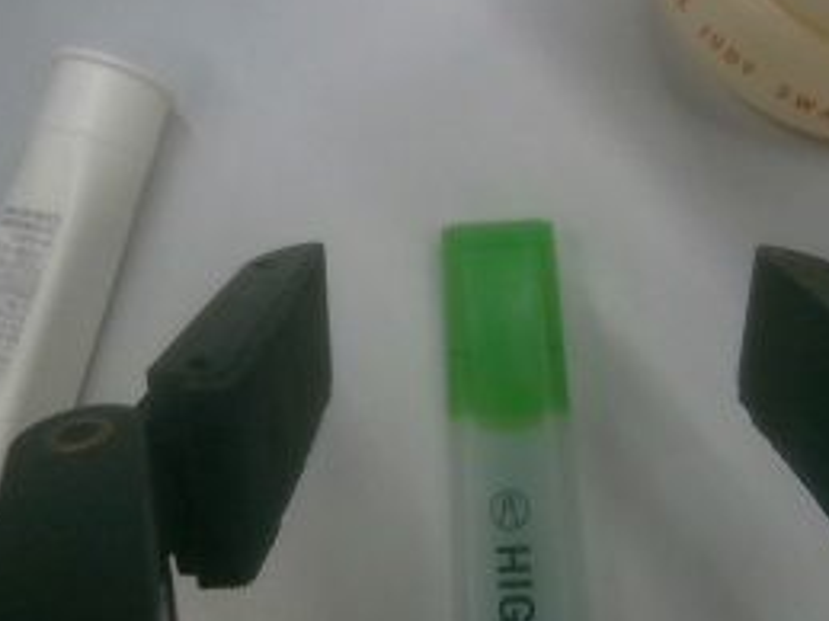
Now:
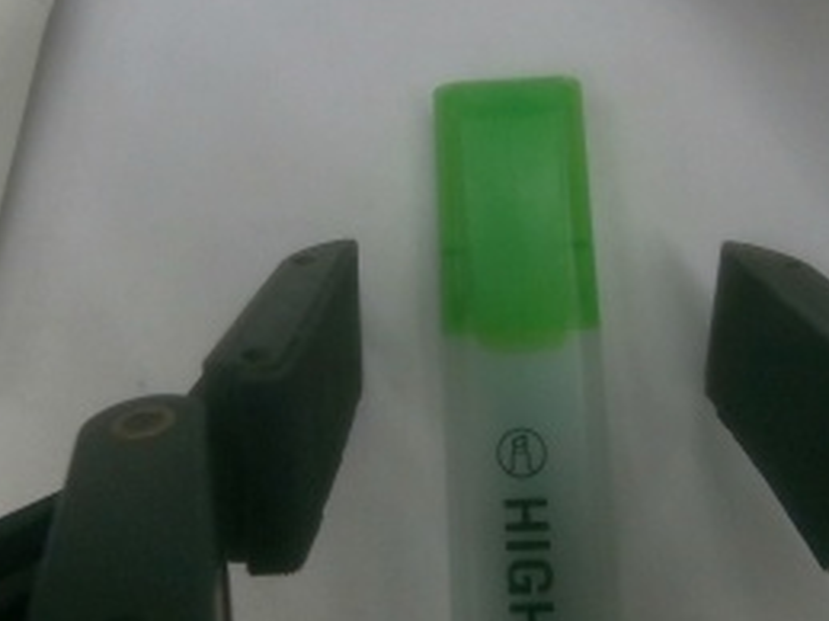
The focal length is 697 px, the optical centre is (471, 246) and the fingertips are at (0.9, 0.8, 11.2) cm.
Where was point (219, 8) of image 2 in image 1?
[277, 165]
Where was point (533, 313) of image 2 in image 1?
[517, 398]
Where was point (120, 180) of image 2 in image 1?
[196, 297]
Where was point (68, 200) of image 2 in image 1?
[155, 313]
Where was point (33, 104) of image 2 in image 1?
[130, 238]
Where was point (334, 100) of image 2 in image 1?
[364, 236]
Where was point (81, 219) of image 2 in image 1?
[164, 328]
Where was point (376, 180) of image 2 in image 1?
[396, 298]
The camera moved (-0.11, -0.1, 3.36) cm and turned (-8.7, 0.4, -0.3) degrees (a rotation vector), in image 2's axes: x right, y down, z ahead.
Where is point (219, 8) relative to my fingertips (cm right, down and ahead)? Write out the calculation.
Same point in image 1: (277, 165)
Lens distortion: small
Without the rotation = (277, 165) rotated by (8.7, -0.4, 0.3) degrees = (267, 54)
Shift in x = 267 − 219 = 48 px
Pixels from centre = 267 − 471 = -204 px
Depth = (focal length × move right − pixels from centre × move ahead) ÷ shift = (697 × (-0.11) − (-204) × 3.36) ÷ 48 = (-76.67 − (-685.44)) ÷ 48 = 608.77 ÷ 48 = 12.7 cm
Right of the camera = (x − centre x) × depth ÷ focal length = (219 − 471) × 12.7 ÷ 697 = -4.6 cm
Down from the camera = (y − centre y) × depth ÷ focal length = (8 − 246) × 12.7 ÷ 697 = -4.3 cm
Offset = (right, down, depth) − fingertips = (-4.6, -4.3, 12.7) − (0.9, 0.8, 11.2) = (-5.5, -5.1, 1.5) cm
If I closed now, would that point be between the fingertips? no
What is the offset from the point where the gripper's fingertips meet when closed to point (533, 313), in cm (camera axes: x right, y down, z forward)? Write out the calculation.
Same point in image 1: (517, 398)
Lens distortion: small
Without the rotation = (517, 398) rotated by (8.7, -0.4, 0.3) degrees = (511, 290)
Shift in y = 290 − 313 = -23 px
Pixels from centre = 290 − 246 = 44 px
Depth = (focal length × move down − pixels from centre × move ahead) ÷ shift = (697 × (-0.1) − 44 × 3.36) ÷ (-23) = (-69.7 − 147.84) ÷ (-23) = -217.54 ÷ (-23) = 9.5 cm
Right of the camera = (x − centre x) × depth ÷ focal length = (533 − 471) × 9.5 ÷ 697 = 0.8 cm
Down from the camera = (y − centre y) × depth ÷ focal length = (313 − 246) × 9.5 ÷ 697 = 0.9 cm
Offset = (right, down, depth) − fingertips = (0.8, 0.9, 9.5) − (0.9, 0.8, 11.2) = (-0.1, 0.1, -1.7) cm
If I closed now, would that point be between the fingertips? yes
